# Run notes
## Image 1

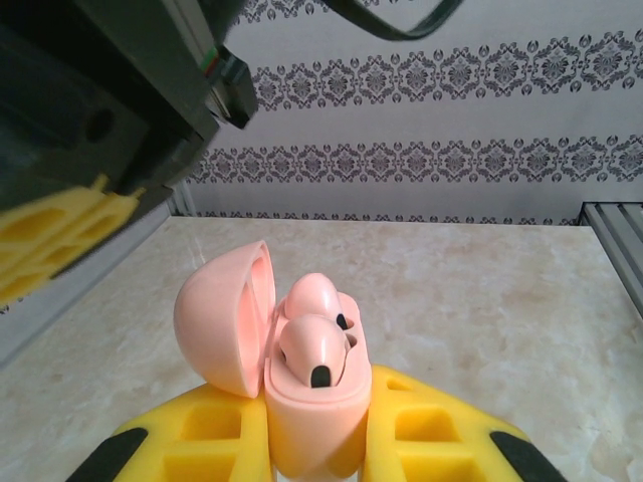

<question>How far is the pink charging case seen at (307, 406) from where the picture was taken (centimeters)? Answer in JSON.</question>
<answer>{"answer_cm": 6}</answer>
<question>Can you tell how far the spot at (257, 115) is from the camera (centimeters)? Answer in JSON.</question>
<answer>{"answer_cm": 67}</answer>
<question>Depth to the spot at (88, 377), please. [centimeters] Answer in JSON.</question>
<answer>{"answer_cm": 44}</answer>
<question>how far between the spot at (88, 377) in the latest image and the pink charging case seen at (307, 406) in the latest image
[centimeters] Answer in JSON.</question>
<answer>{"answer_cm": 47}</answer>
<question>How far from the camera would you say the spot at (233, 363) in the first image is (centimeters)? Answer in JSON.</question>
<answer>{"answer_cm": 7}</answer>
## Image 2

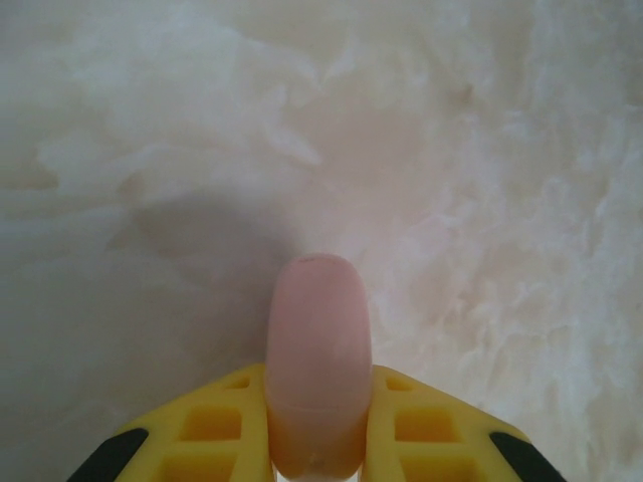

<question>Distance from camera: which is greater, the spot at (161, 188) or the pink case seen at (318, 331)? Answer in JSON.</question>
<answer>{"answer": "spot at (161, 188)"}</answer>
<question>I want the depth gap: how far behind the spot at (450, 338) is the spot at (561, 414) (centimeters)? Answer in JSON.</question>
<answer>{"answer_cm": 4}</answer>
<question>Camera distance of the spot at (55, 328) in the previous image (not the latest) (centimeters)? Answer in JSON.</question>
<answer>{"answer_cm": 52}</answer>
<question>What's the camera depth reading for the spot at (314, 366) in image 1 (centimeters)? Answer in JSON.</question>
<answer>{"answer_cm": 7}</answer>
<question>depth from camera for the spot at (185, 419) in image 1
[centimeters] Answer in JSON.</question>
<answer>{"answer_cm": 7}</answer>
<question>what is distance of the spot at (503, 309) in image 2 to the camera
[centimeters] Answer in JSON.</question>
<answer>{"answer_cm": 17}</answer>
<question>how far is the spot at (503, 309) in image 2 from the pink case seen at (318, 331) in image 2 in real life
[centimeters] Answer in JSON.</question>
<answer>{"answer_cm": 12}</answer>
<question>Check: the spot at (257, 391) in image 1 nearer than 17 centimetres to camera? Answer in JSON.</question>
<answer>{"answer": true}</answer>
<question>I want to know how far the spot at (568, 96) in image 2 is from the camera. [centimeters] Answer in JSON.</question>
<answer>{"answer_cm": 21}</answer>
